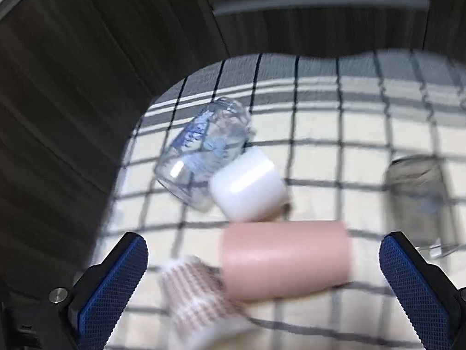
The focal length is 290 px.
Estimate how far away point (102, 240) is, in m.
0.324
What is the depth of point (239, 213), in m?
0.255
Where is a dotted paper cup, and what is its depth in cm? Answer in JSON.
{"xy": [203, 303], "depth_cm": 20.8}
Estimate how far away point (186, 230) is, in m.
0.310
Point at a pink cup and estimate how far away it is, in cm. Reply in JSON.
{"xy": [286, 266], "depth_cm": 20.7}
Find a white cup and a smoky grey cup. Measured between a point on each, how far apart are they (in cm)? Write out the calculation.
White cup: pixel (249, 190), depth ≈ 25.7 cm
Smoky grey cup: pixel (422, 201), depth ≈ 26.8 cm
Difference across the image ≈ 18.4 cm
Depth difference = 26.8 − 25.7 = 1.1 cm
Distance = √(difference across the image² + depth difference²) = √(18.4² + 1.1²) = 18.4 cm
